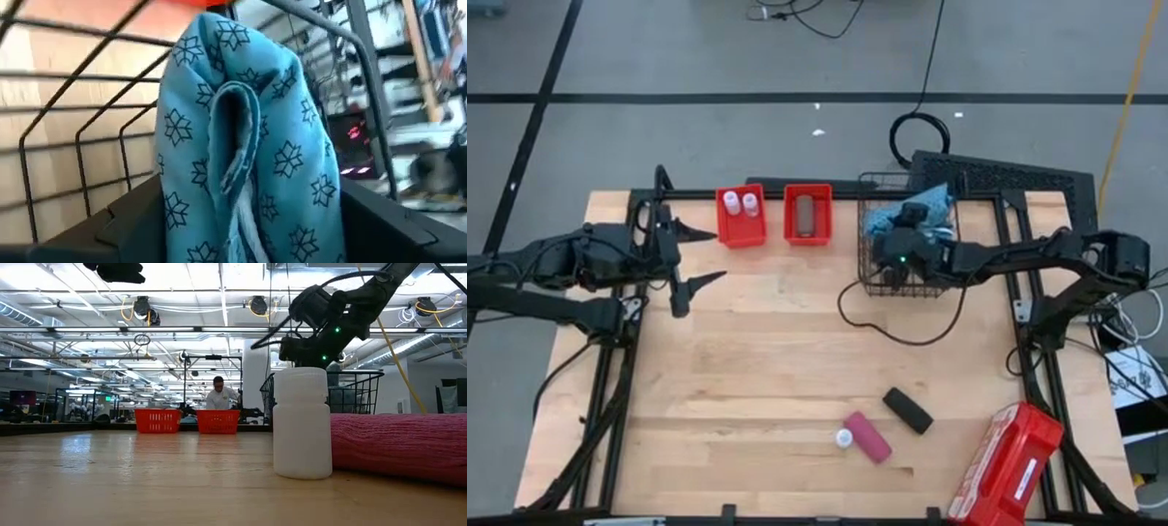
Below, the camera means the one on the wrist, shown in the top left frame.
Move the jaws to point at the blue patterned cloth near 240,146: how far each way? Answer: left: 0.003 meters; up: 0.023 meters
How far is the blue patterned cloth near 240,146 from where the picture was taken? Answer: 0.081 meters
